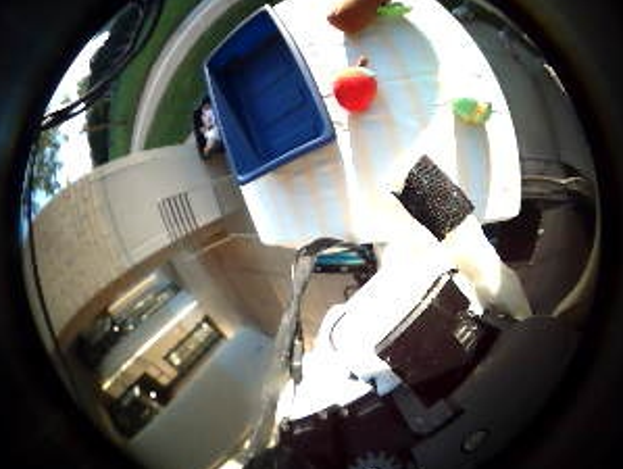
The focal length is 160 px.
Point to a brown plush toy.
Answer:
(359,7)

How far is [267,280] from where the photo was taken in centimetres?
212.9

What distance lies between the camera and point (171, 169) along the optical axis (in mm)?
1005

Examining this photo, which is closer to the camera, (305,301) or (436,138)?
(436,138)

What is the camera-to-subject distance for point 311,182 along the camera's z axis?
36.1 cm

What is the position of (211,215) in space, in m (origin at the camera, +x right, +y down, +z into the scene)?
(-0.950, -0.171, 1.338)

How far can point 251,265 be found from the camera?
7.081 feet

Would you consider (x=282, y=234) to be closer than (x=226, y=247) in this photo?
Yes

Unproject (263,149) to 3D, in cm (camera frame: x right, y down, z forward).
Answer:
(-12.4, -22.1, 36.6)

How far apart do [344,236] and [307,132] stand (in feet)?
0.851

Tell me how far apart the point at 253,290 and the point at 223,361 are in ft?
7.390

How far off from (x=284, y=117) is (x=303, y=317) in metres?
2.419

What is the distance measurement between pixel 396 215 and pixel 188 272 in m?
4.435

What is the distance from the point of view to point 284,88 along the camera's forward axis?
274 millimetres

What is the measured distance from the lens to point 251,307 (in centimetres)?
288.2

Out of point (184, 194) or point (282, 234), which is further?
point (184, 194)

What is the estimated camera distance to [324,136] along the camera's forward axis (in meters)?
0.214

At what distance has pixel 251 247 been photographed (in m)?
1.952
